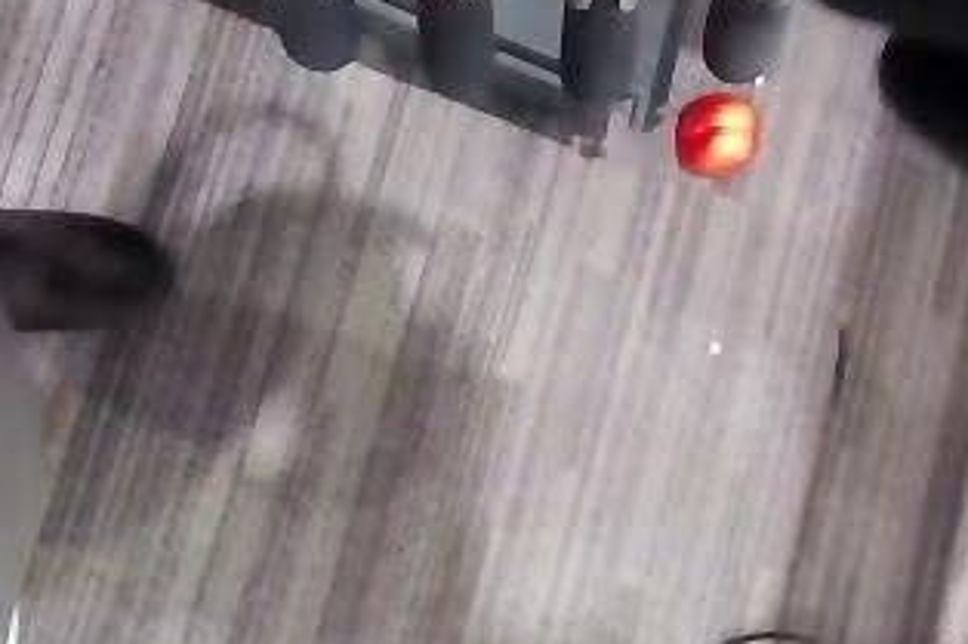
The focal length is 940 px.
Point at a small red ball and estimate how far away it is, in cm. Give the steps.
Position in the image: (722, 124)
Endpoints: (676, 135), (759, 135)
Size in the image = 759 − 676 = 83 px
Real size ≈ 5.9 cm
Depth = focal length × real size ÷ size in the image = 940 × 5.9 ÷ 83 = 66.8 cm
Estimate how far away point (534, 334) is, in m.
0.66
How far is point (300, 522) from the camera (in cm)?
59.8
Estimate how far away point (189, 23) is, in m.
0.58
